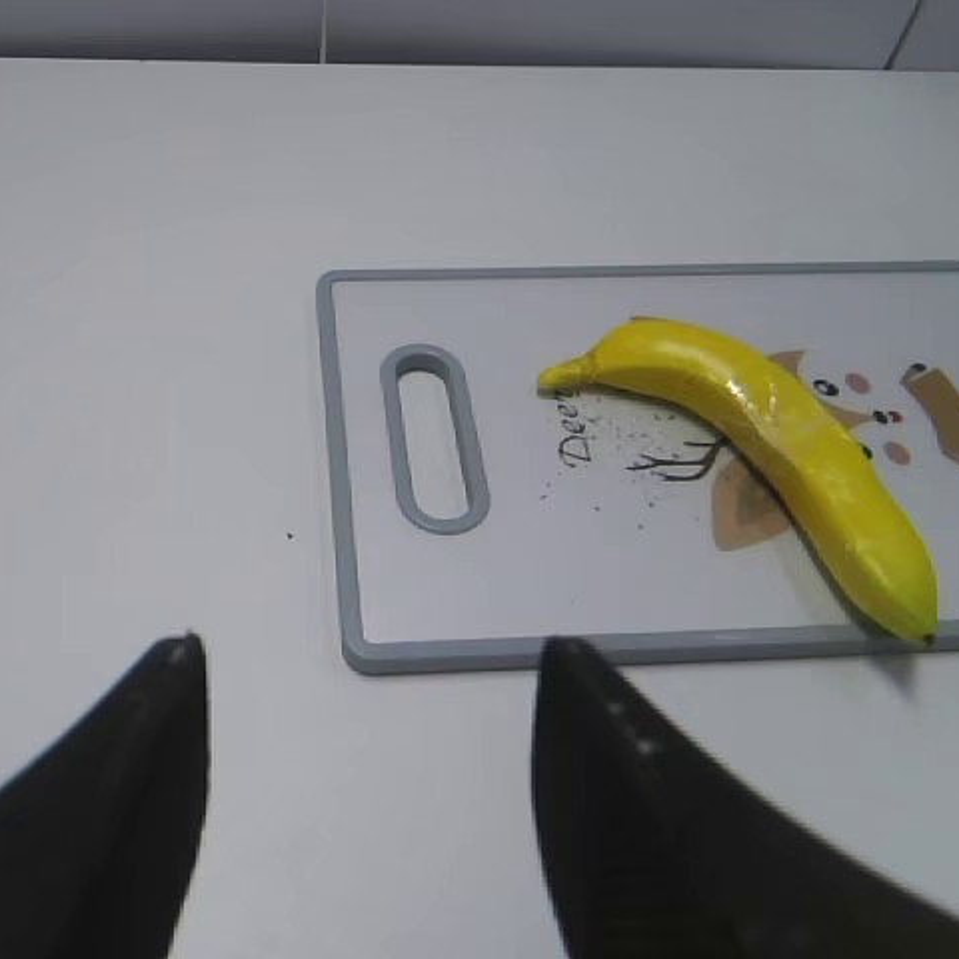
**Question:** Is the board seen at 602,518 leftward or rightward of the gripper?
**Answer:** right

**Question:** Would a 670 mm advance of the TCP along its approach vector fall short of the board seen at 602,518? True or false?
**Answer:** false

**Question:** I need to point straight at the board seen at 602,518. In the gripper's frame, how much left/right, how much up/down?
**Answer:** 102 mm to the right, 100 mm down

